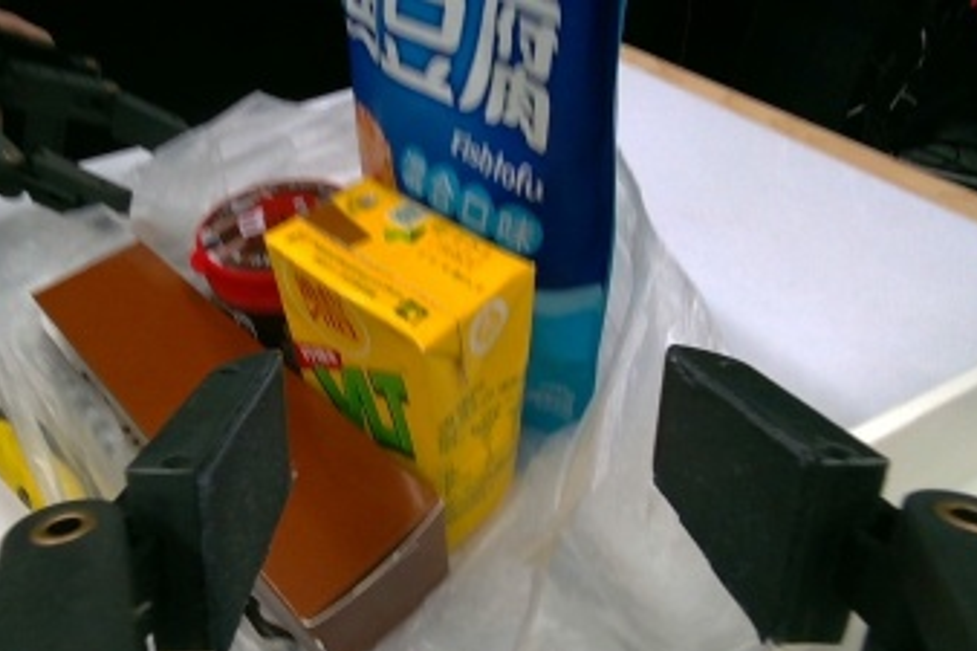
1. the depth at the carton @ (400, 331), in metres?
0.144 m
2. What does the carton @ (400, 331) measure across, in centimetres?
9.0 cm
